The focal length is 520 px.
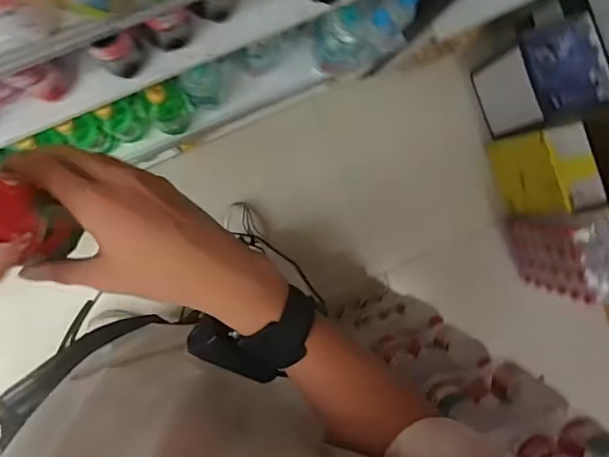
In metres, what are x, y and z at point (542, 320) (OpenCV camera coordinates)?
(0.786, 0.304, 1.715)

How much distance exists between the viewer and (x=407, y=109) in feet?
5.04

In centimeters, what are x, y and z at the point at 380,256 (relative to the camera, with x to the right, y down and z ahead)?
(25.5, 9.2, 174.2)

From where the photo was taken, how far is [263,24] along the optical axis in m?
0.79

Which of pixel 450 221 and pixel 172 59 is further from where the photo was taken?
pixel 450 221

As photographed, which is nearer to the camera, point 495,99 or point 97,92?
point 97,92

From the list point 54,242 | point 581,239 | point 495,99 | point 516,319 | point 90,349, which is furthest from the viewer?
point 516,319

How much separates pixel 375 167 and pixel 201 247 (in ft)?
4.46

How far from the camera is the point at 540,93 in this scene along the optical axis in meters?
1.32

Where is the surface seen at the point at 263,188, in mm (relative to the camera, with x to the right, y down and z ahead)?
(-134, -130, 1715)

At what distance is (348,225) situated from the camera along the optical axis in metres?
1.75

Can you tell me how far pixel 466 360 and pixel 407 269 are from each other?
769 millimetres

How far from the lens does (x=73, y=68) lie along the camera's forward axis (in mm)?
729

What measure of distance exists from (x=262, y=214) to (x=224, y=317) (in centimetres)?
141.7

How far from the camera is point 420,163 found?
1.60 m

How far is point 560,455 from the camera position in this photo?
2.013 ft

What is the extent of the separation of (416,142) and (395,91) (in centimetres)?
16.8

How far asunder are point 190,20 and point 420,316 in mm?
803

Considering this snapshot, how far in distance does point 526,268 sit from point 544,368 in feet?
1.40

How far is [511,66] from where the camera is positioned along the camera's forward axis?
137.7 cm

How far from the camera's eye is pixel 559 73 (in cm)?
141.0

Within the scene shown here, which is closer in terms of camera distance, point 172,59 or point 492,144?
point 172,59

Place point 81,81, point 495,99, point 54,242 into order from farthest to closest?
point 495,99 → point 81,81 → point 54,242
